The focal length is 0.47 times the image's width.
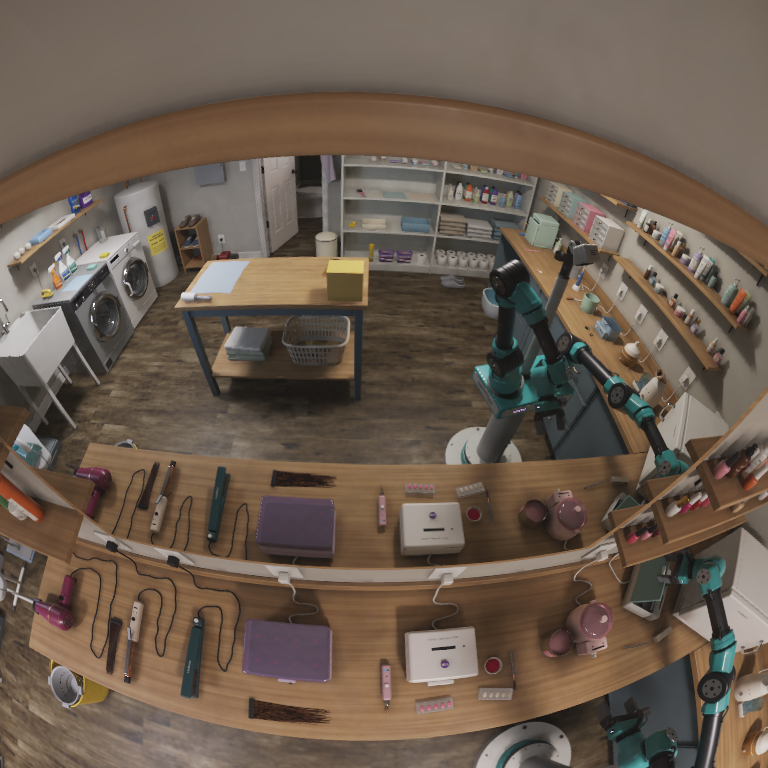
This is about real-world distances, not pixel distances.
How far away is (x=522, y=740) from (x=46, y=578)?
7.503 feet

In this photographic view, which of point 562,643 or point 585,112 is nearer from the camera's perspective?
point 585,112

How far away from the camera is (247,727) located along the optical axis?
0.644 metres

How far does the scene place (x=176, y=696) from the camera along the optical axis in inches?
26.14

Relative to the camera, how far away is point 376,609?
96.0 cm

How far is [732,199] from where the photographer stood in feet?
0.548

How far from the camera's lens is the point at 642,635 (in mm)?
833

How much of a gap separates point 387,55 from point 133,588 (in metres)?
1.452

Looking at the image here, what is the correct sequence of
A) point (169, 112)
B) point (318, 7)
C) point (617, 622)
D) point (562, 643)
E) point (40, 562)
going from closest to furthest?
point (318, 7)
point (169, 112)
point (562, 643)
point (617, 622)
point (40, 562)

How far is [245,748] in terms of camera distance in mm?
1002

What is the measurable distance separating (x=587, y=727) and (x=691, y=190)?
2399 millimetres

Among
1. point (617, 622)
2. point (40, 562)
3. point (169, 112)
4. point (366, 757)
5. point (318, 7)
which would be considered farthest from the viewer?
point (40, 562)

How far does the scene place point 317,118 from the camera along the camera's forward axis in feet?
0.468

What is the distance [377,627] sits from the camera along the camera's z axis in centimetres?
92.0

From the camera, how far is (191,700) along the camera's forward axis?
2.191 ft

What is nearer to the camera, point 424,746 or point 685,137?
point 685,137

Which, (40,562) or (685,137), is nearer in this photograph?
(685,137)

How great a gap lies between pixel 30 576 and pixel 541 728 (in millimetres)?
3271

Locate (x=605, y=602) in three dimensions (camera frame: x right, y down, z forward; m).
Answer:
(0.801, 0.790, 0.947)

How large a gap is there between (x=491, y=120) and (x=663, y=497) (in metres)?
0.878

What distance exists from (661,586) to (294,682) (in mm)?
1201

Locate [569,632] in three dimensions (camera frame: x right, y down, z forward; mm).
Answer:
(588, 788, 832)

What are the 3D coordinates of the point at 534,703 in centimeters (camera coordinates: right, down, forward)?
(47.0, 99.7, 72.5)
